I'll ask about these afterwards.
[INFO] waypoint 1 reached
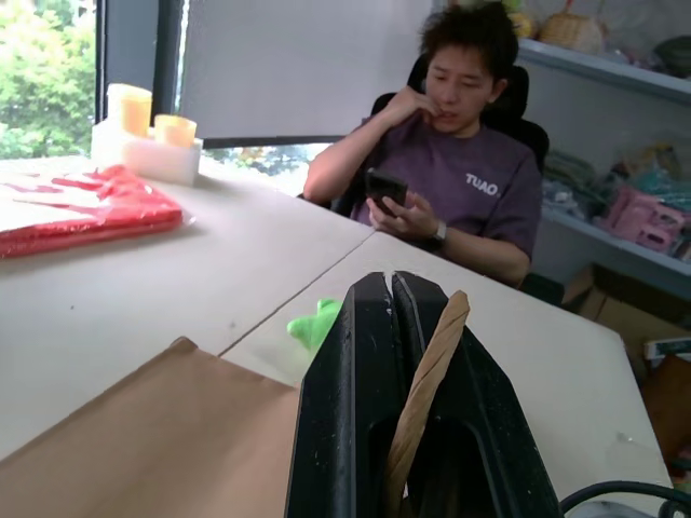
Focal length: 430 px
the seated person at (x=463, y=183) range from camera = 38.6 inches.
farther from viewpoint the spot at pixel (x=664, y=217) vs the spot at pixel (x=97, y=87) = The spot at pixel (x=664, y=217).
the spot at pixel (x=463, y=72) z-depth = 34.0 inches.
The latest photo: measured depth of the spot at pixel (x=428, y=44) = 34.8 inches.
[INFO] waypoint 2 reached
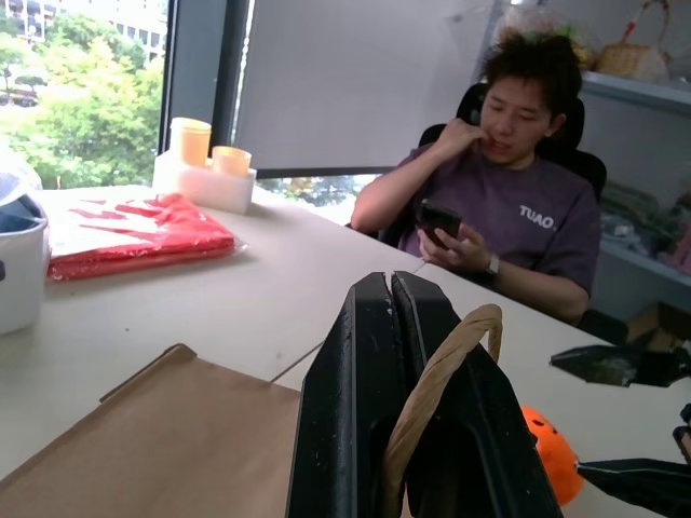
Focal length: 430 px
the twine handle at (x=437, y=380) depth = 2.3 inches.
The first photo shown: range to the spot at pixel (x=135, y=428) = 10.2 inches.
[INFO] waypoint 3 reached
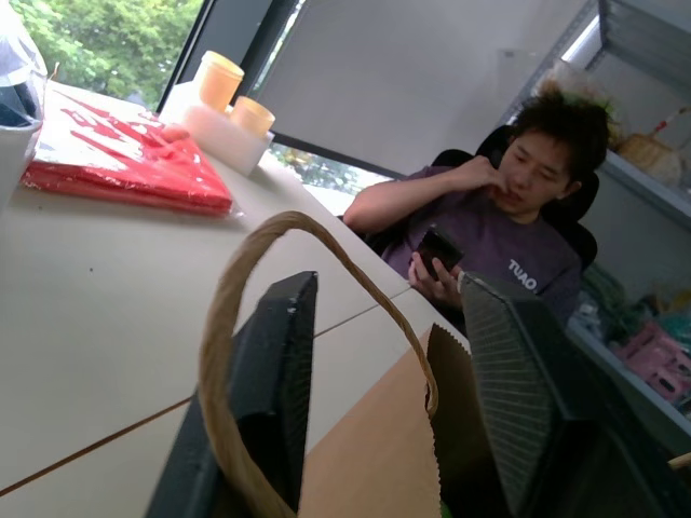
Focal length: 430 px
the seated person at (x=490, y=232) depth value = 39.0 inches.
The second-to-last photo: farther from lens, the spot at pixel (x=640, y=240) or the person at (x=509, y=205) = The spot at pixel (x=640, y=240).
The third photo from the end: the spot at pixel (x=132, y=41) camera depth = 36.9 inches.
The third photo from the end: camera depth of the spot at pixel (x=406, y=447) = 2.2 inches.
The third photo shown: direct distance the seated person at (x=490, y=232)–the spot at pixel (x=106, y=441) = 36.0 inches.
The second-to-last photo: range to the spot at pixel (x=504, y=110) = 34.7 inches.
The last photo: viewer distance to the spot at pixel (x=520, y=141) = 36.2 inches.
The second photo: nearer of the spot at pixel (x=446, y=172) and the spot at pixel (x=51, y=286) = The spot at pixel (x=51, y=286).
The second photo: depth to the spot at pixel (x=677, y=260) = 52.1 inches.
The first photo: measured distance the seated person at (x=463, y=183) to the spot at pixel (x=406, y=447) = 38.8 inches.
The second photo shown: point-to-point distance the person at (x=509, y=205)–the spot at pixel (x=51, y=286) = 34.3 inches.
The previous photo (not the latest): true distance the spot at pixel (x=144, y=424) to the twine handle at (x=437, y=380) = 10.8 inches.
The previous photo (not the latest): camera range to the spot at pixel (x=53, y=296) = 14.8 inches.
